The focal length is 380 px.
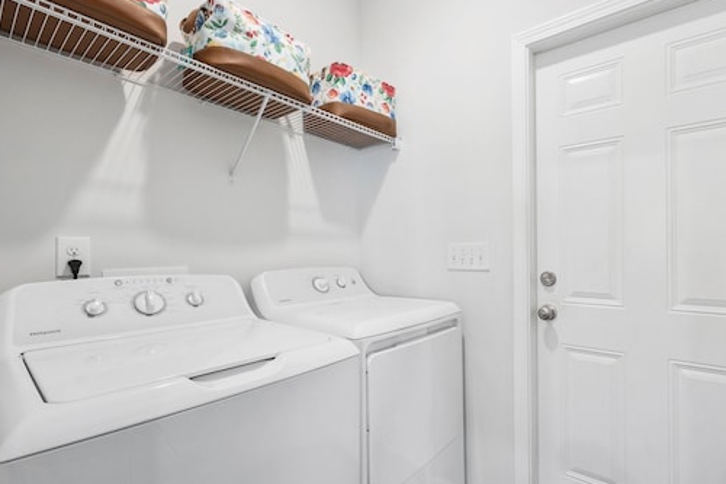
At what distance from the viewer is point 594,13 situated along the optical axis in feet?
4.40

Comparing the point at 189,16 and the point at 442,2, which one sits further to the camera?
the point at 442,2

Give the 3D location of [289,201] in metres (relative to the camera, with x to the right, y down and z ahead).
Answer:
(-0.33, -0.18, 1.81)

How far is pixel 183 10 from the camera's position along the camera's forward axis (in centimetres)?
151

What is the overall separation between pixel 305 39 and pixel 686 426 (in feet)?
7.20

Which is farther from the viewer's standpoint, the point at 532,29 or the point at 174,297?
the point at 532,29

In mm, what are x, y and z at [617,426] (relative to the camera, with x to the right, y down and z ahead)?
(935, 676, 1306)

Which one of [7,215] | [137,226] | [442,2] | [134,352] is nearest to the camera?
[134,352]

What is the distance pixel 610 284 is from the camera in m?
1.34

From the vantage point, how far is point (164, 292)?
4.01 ft

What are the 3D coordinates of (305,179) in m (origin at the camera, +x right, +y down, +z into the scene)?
(-0.27, -0.29, 1.88)

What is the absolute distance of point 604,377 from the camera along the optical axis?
4.40 ft

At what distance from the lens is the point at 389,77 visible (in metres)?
2.03

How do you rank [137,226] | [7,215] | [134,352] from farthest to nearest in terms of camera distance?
1. [137,226]
2. [7,215]
3. [134,352]

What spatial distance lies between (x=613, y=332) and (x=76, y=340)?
65.9 inches

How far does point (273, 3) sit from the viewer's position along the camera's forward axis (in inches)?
70.2

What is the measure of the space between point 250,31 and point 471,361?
1.51m

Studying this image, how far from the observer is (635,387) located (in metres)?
1.27

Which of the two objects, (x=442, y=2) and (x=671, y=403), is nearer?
(x=671, y=403)

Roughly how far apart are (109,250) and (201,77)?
0.64m

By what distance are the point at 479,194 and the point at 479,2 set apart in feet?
2.73

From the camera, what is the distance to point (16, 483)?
22.5 inches

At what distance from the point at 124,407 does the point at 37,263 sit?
30.7 inches
